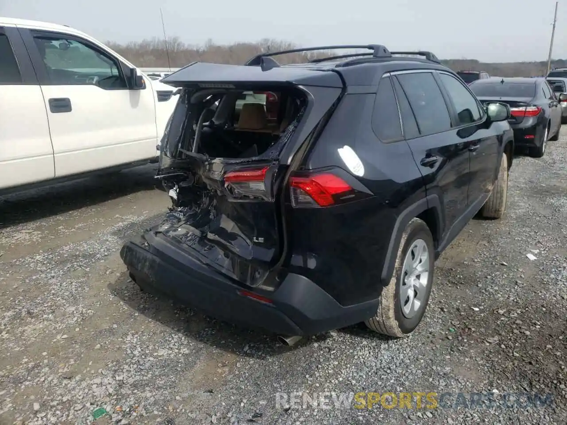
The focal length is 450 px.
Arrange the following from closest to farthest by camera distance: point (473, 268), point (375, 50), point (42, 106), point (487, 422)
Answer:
point (487, 422) → point (375, 50) → point (473, 268) → point (42, 106)

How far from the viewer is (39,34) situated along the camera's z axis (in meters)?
4.75

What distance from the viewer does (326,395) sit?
2412 millimetres

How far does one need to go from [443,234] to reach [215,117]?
6.18ft

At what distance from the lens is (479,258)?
4.04 meters

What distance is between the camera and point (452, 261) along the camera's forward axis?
13.1ft

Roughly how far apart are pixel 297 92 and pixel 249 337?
1.56 metres

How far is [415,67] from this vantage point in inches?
125

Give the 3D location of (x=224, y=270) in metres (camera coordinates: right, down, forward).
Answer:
(-0.33, 0.32, 2.50)

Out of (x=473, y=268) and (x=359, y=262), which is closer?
(x=359, y=262)

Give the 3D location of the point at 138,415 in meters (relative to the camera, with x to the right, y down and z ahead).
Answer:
(-0.74, 1.04, 2.29)

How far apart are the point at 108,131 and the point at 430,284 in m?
4.08

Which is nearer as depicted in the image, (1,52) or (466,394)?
(466,394)

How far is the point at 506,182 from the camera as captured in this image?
489cm

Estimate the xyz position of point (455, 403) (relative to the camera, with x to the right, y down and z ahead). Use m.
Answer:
(0.89, 0.99, 2.32)

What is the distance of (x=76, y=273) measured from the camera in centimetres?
382

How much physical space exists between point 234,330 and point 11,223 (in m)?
3.46

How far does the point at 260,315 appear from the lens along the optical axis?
2330 mm

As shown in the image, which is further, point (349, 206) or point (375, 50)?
point (375, 50)

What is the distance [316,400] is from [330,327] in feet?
1.28

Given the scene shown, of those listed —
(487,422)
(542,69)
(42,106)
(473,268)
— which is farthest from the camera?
(542,69)

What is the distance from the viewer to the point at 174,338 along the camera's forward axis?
2910 millimetres

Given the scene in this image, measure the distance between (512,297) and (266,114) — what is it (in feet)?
7.41
